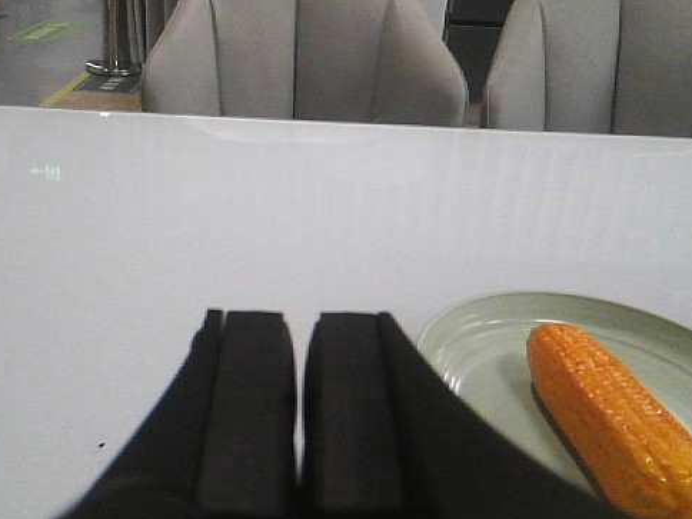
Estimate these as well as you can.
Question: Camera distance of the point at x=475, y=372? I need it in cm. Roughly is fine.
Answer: 42cm

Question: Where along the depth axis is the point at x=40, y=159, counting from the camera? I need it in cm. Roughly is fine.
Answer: 68cm

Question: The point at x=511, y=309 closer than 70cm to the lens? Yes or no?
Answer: yes

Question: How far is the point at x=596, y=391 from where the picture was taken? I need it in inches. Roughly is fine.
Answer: 14in

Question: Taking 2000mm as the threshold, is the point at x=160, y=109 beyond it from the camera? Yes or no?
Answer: no

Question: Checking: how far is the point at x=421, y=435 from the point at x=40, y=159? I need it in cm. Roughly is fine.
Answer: 69cm

